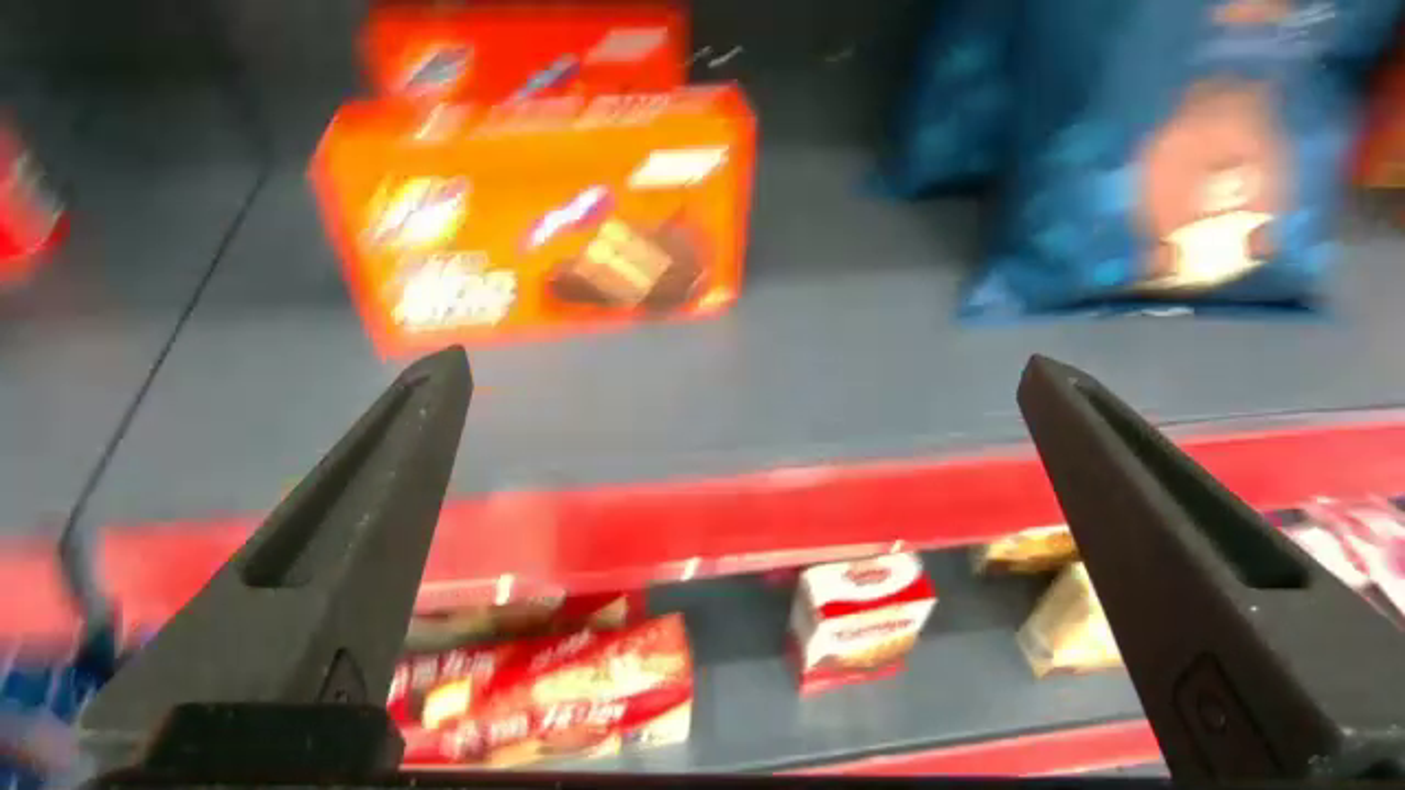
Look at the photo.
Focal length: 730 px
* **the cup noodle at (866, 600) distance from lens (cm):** 58.9
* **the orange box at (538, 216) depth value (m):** 0.338
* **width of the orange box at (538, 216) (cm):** 11.0
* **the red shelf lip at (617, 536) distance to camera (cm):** 31.2
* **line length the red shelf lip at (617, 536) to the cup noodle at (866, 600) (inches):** 13.4
